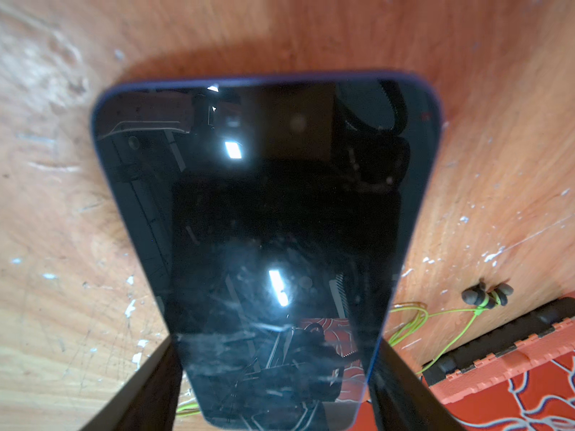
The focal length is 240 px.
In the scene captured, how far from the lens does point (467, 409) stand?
0.640 metres

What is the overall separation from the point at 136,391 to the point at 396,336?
24.7 cm

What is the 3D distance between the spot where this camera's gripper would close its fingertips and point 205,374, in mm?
30

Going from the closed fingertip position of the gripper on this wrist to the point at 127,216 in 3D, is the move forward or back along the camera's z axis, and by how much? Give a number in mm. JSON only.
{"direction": "back", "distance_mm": 33}

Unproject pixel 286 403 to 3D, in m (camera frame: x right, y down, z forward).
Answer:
(-0.001, 0.077, 0.108)

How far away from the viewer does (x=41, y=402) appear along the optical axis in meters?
0.123

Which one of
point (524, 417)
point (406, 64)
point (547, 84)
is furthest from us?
point (524, 417)

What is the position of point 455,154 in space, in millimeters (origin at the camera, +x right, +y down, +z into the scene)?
(65, -22, 99)

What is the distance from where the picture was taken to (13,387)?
0.106 metres

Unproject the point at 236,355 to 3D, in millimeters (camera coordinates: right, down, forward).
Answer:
(-20, 50, 93)

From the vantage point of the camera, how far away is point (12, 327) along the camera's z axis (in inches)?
3.21

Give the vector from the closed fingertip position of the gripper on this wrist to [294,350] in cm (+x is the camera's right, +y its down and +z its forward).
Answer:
(0.9, -0.1, -0.5)

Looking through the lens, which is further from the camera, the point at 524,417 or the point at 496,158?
the point at 524,417

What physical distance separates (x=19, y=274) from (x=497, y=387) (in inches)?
35.91

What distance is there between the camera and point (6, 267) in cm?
6.5

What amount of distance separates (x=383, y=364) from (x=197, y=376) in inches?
2.82

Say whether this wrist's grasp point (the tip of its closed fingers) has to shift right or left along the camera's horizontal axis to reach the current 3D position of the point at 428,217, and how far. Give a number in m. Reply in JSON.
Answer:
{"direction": "right", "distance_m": 0.076}

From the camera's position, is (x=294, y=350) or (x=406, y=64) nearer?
(x=406, y=64)

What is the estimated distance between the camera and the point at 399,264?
0.240 ft

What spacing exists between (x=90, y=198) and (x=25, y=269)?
34 millimetres

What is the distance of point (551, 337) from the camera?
41.6 cm

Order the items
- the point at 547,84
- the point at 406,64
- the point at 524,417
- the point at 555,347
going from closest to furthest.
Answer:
the point at 406,64, the point at 547,84, the point at 555,347, the point at 524,417

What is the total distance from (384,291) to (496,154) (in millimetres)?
79

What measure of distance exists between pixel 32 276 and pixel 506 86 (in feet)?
0.533

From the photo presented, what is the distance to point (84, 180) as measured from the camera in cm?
5.7

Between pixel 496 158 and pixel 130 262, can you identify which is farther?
pixel 496 158

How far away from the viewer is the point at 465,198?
0.123 meters
